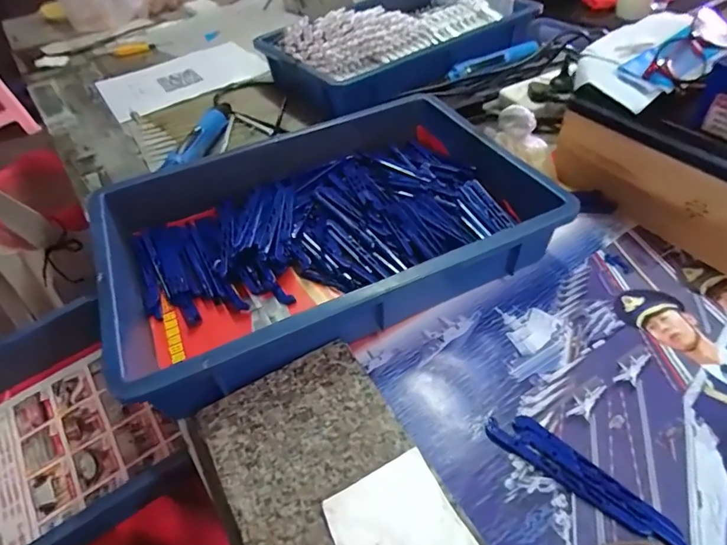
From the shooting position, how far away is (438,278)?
0.39 m

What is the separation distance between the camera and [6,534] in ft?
1.62

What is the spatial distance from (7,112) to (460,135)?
241.1cm

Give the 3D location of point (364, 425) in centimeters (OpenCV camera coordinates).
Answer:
(0.1, 11.7, 34.3)

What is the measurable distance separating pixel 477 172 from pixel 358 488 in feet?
1.24

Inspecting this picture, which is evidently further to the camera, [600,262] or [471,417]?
[600,262]

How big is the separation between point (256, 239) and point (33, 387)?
0.39 metres

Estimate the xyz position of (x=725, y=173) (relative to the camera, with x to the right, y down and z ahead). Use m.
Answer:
(0.312, -0.085, 0.388)

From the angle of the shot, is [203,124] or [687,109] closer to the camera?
[687,109]

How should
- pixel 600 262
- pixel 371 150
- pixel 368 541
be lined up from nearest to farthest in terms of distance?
pixel 368 541, pixel 600 262, pixel 371 150

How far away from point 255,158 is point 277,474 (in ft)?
1.20

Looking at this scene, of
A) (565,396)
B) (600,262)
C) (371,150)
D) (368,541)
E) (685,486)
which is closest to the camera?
(368,541)

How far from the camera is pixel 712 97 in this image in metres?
0.38

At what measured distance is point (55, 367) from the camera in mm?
620

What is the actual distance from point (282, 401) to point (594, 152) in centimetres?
45.2

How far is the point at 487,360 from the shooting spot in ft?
1.32

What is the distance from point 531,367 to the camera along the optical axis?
0.40 meters

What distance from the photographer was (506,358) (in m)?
0.40

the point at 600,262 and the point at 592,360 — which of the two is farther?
the point at 600,262

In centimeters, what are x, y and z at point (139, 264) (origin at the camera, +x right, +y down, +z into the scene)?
(-25.6, -0.9, 51.4)

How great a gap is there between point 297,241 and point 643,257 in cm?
37.0

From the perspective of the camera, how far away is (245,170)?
54.9 cm

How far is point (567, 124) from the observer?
531 millimetres
